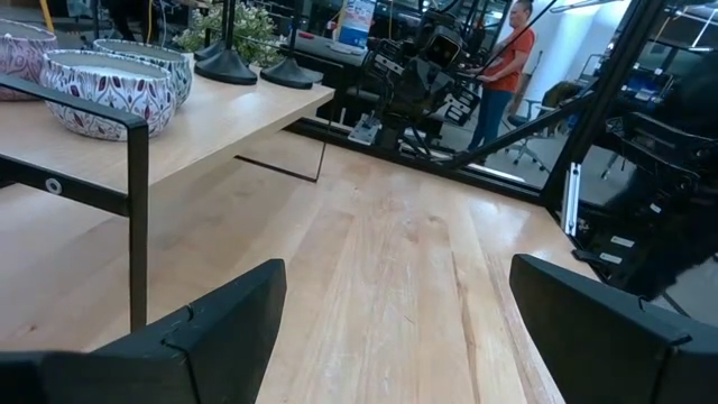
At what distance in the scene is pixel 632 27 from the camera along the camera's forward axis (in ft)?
2.04

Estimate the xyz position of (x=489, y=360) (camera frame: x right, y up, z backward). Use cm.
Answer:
(11.6, -14.0, -32.7)

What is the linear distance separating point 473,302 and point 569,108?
1.611ft

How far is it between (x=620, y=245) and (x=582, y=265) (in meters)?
0.29

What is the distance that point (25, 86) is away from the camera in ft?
0.48

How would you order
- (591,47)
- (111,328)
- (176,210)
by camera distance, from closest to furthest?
(111,328), (176,210), (591,47)

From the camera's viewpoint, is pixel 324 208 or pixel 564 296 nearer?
pixel 564 296

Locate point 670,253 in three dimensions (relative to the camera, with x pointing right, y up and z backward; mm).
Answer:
(640, -98, -745)

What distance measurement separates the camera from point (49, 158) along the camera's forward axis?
0.17 metres

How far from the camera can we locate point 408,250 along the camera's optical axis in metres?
0.46

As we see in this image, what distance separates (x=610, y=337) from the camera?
6.8cm

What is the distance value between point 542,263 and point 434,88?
497 mm

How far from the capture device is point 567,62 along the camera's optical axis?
3986mm

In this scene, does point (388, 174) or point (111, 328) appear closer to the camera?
point (111, 328)

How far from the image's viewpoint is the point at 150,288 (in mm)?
302

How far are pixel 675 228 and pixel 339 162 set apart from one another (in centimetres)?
69.4

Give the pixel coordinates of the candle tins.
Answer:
(107,83)

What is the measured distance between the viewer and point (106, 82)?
0.582ft
